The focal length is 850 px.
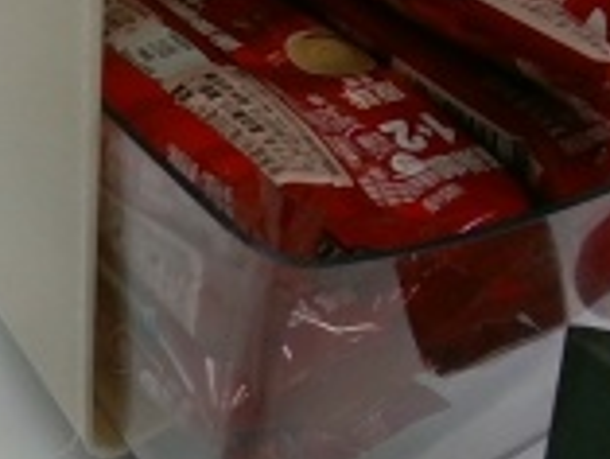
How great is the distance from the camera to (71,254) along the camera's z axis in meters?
0.10

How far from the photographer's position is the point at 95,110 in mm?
74

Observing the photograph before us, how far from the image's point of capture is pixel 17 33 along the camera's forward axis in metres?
0.09

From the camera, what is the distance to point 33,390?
152 mm

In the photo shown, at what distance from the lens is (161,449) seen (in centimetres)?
10.6

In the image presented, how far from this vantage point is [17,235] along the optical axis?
11.3 centimetres

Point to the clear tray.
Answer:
(468, 422)
